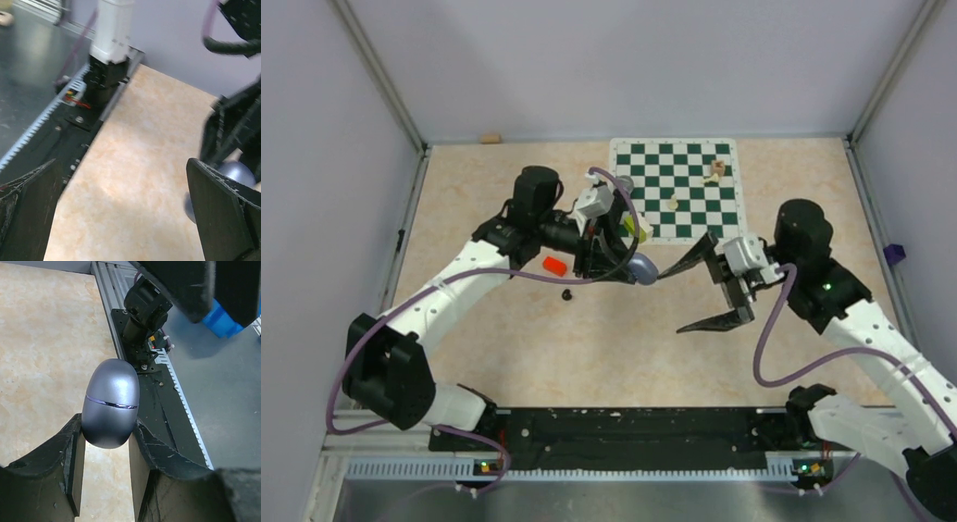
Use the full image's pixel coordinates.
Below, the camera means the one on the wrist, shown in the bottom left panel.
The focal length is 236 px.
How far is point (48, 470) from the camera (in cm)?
6.4
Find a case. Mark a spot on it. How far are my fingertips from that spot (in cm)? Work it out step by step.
Where the fingertips would meet: pixel (105, 422), depth ≈ 14.9 cm
Case: pixel (111, 401), depth ≈ 10.7 cm
Forward = object depth - fingertip depth = 10.7 - 14.9 = -4.2 cm
Right of the fingertips ≈ 0.2 cm
Down from the fingertips ≈ -1.5 cm
Straight-line distance = √(forward² + right² + down²) = √((-4.2)² + 0.2² + (-1.5)²) = 4.5 cm
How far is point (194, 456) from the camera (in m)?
0.443
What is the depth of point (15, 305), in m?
0.525
